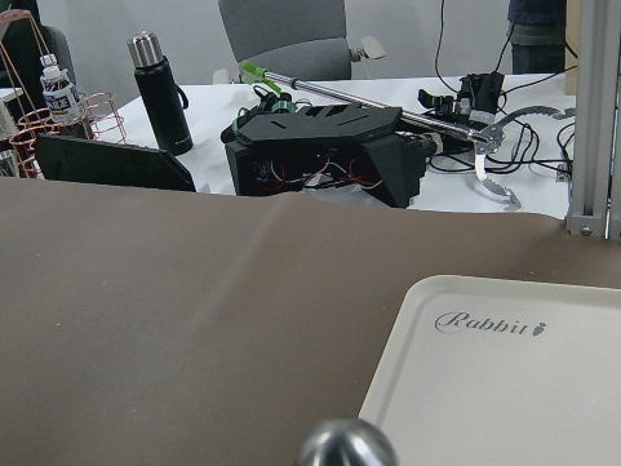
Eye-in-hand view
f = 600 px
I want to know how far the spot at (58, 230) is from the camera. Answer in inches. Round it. 32 in.
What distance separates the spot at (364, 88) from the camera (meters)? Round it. 1.32 m.
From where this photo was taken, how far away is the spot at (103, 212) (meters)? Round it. 0.82 m.
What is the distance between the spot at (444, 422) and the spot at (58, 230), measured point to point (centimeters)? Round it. 59 cm.
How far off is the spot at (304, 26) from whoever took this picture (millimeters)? 2190 mm.
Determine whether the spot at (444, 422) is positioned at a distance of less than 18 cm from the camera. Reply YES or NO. NO.
